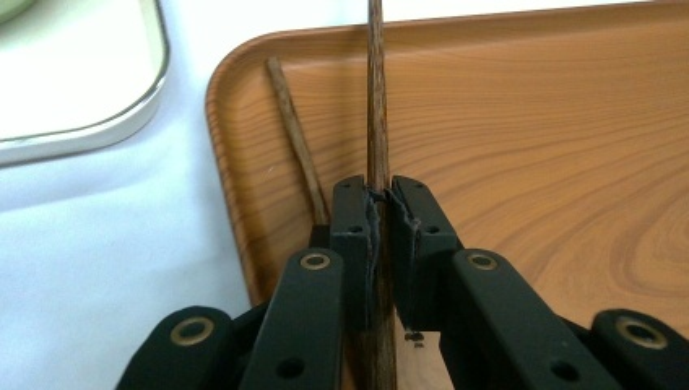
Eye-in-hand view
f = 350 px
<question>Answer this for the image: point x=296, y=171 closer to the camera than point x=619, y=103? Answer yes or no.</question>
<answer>yes</answer>
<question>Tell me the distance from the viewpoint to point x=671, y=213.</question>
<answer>The camera sees point x=671, y=213 at a depth of 147 mm.</answer>
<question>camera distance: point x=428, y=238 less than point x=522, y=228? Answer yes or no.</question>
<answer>yes</answer>
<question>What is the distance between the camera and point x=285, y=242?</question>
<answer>The range from the camera to point x=285, y=242 is 110 mm.</answer>
